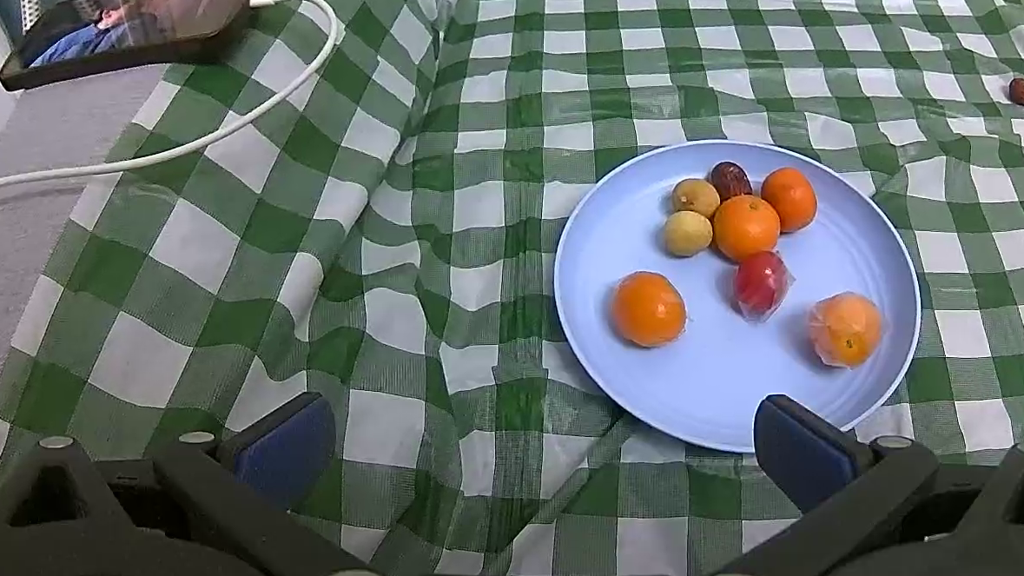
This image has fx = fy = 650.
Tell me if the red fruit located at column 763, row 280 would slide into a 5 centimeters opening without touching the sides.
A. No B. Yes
B.
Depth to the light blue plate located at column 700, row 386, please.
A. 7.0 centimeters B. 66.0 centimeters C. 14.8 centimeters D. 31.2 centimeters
D.
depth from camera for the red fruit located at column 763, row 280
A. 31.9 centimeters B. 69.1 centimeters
A.
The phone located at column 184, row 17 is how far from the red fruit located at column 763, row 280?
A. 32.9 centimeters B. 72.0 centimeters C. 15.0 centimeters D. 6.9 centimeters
A.
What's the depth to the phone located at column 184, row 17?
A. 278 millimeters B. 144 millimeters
A.
